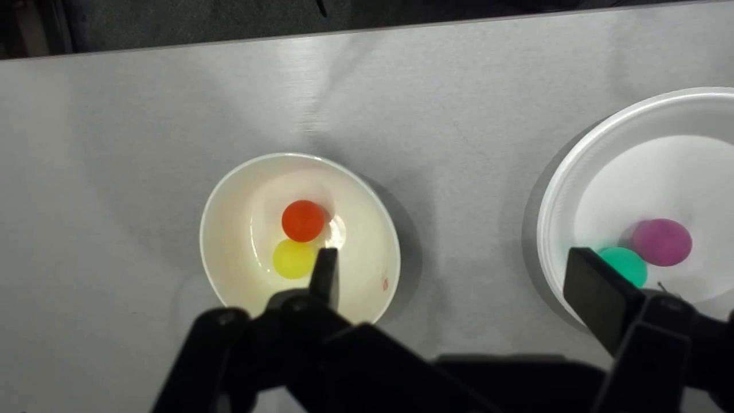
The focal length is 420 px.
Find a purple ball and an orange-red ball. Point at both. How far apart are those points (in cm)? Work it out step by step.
Purple ball: at (661, 237), depth ≈ 34.0 cm
Orange-red ball: at (301, 221), depth ≈ 39.3 cm
Difference in the image plane ≈ 29.9 cm
Depth difference = 39.3 - 34.0 = 5.3 cm
Total distance = sqrt(difference in the image plane^2 + depth difference^2) = sqrt(29.9^2 + 5.3^2) = 30.4 cm
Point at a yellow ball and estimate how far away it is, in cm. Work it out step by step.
Pixel: (294, 254)
Edges: (288, 278), (298, 242)
Apparent size = sqrt((298 - 288)^2 + (278 - 242)^2) = 37 px
Real size ≈ 3.7 cm
Distance = focal length * real size / apparent size = 420 * 3.7 / 37 = 42.0 cm
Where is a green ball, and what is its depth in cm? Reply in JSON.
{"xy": [620, 257], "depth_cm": 35.0}
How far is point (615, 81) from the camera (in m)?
0.343
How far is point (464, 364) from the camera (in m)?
0.096
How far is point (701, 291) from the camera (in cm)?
36.7
